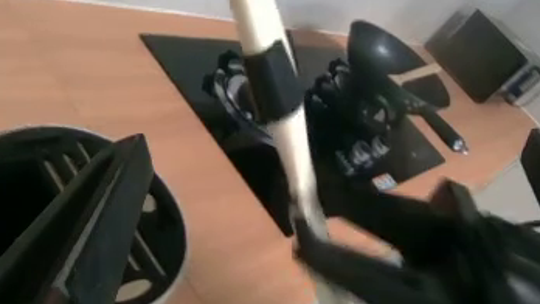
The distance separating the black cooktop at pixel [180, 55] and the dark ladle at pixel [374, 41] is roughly 38.9 cm.
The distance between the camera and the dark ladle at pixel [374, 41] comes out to 101.0 cm.
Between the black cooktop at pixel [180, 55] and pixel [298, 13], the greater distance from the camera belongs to pixel [298, 13].
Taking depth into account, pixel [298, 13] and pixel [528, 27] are 120.2 cm apart.
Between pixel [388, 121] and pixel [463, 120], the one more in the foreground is pixel [388, 121].
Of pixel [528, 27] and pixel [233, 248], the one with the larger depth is pixel [528, 27].
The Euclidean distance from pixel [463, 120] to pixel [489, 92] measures 30.6 cm.
